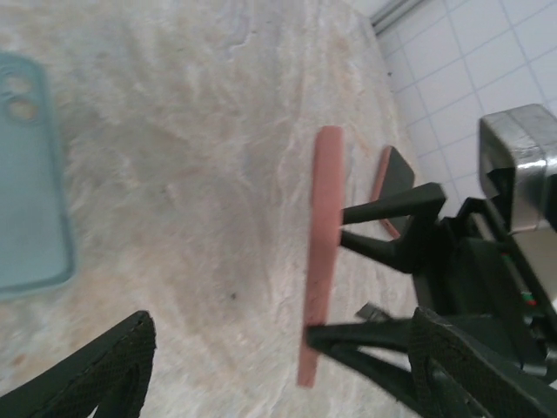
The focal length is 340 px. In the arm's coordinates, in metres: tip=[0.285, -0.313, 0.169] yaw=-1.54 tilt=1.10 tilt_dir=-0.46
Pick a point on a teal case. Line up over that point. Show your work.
Teal case: at (30, 174)
Going straight down, the gripper lands at: (101, 346)
Error right in the image ~ -0.060 m
Error up in the image ~ 0.096 m
Image right, in the arm's axes = (cos(yaw), sin(yaw)) = (cos(-1.54), sin(-1.54)) = (0.031, -1.000)
Image up, in the arm's axes = (-sin(yaw), cos(yaw)) = (1.000, 0.031)
Move = error right * image right + error up * image up = -0.060 * (0.031, -1.000) + 0.096 * (1.000, 0.031) = (0.094, 0.063) m
Goal = tip + move = (0.285, -0.313) + (0.094, 0.063) = (0.379, -0.250) m
Length of the move = sqrt(0.094**2 + 0.063**2) = 0.113 m
Lined up already (within 0.02 m)? 0.113 >= 0.02, so no
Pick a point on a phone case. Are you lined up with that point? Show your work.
Phone case: at (321, 262)
Going straight down, the gripper lands at: (101, 346)
Error right in the image ~ 0.027 m
Error up in the image ~ 0.024 m
Image right, in the arm's axes = (cos(yaw), sin(yaw)) = (cos(-1.54), sin(-1.54)) = (0.031, -1.000)
Image up, in the arm's axes = (-sin(yaw), cos(yaw)) = (1.000, 0.031)
Move = error right * image right + error up * image up = 0.027 * (0.031, -1.000) + 0.024 * (1.000, 0.031) = (0.025, -0.026) m
Goal = tip + move = (0.285, -0.313) + (0.025, -0.026) = (0.310, -0.339) m
Length of the move = sqrt(0.025**2 + (-0.026)**2) = 0.036 m
Lined up (within 0.02 m)? 0.036 >= 0.02, so no
